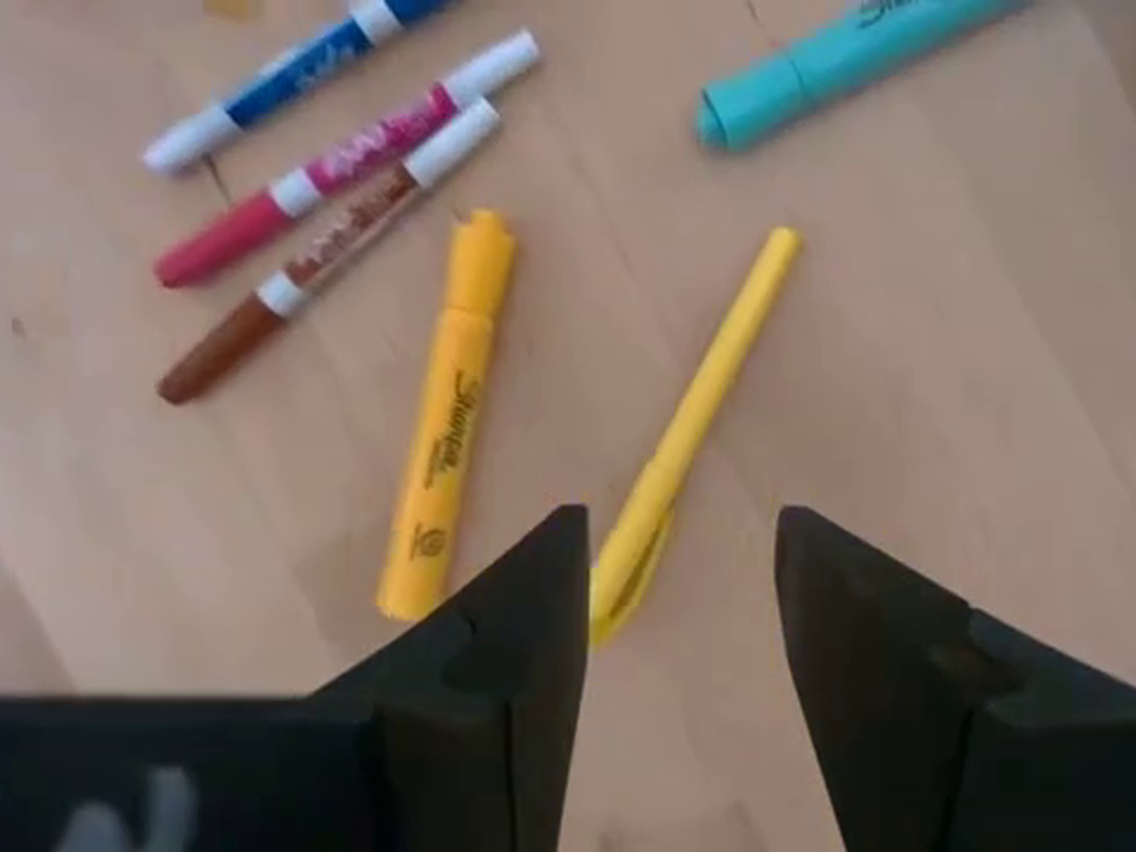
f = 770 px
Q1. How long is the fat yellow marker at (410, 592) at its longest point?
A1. 12.0 centimeters end to end.

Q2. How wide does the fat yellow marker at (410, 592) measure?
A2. I'd say 1.6 centimeters.

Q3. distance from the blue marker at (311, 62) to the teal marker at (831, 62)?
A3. About 14.8 centimeters.

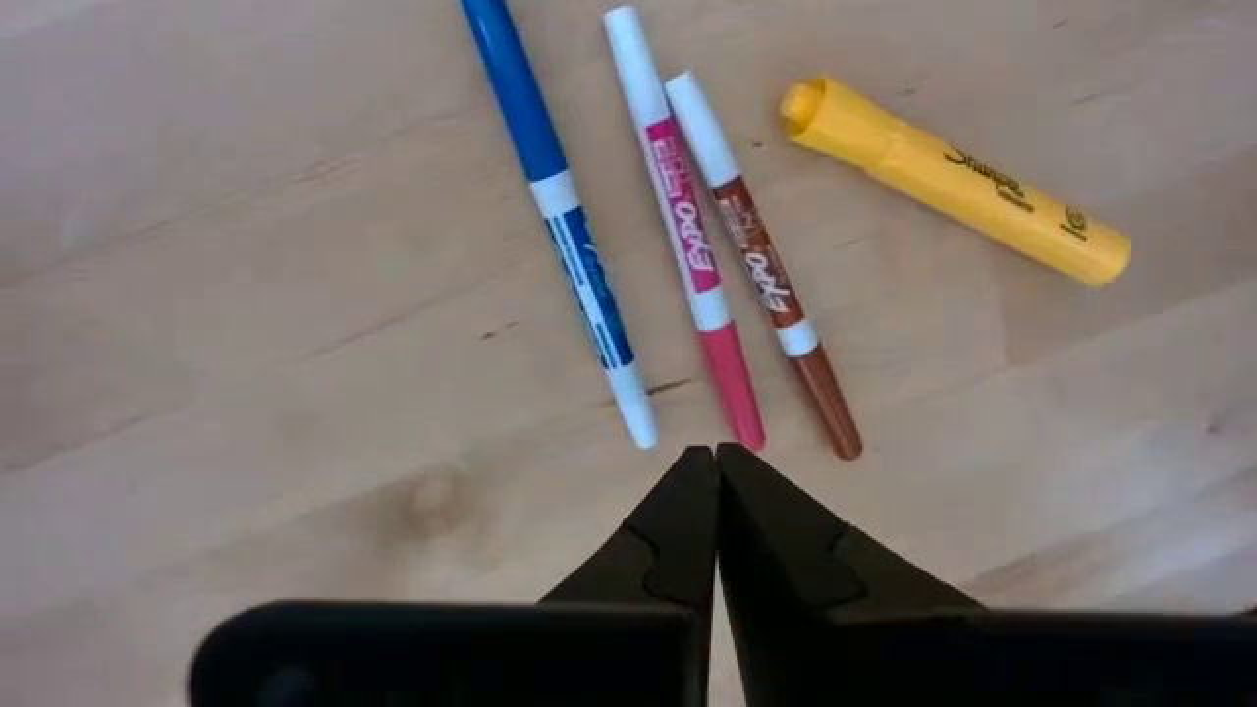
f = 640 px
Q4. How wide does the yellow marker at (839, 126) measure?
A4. I'd say 1.6 centimeters.

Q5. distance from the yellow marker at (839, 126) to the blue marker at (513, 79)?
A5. About 8.4 centimeters.

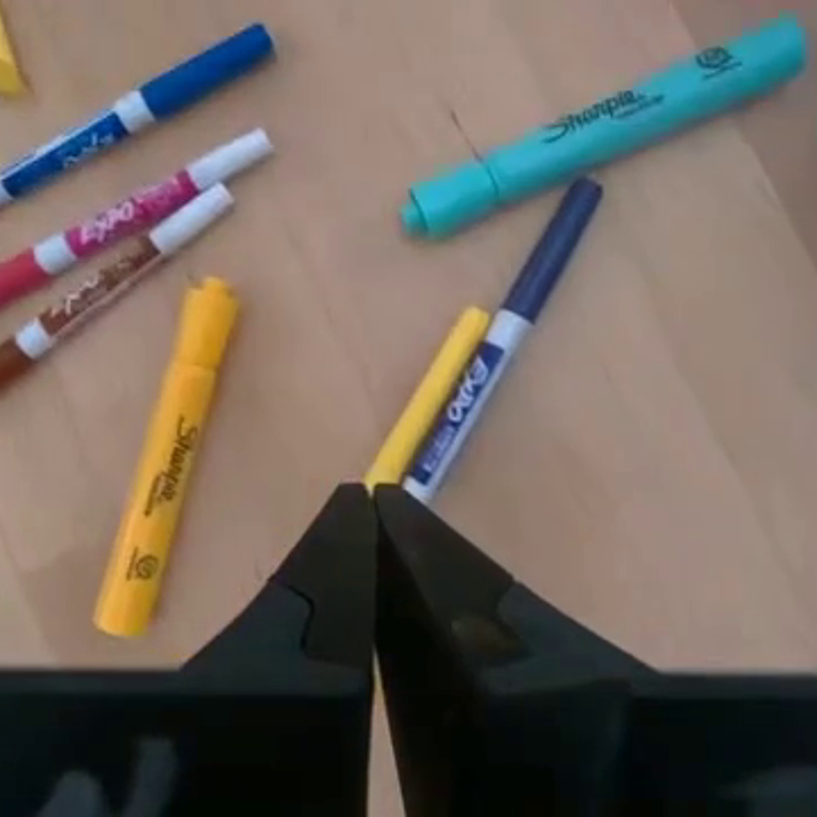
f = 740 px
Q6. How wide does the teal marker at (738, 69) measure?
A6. I'd say 1.8 centimeters.

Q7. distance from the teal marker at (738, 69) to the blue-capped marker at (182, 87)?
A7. About 17.0 centimeters.

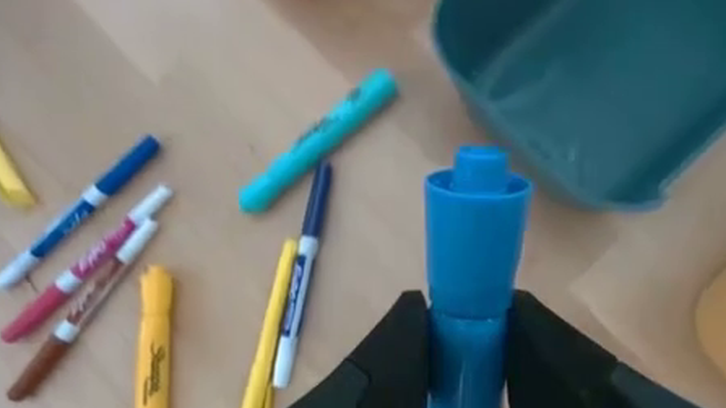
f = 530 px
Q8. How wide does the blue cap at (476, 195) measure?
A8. I'd say 1.8 centimeters.

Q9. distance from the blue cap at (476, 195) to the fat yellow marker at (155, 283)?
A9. About 28.2 centimeters.

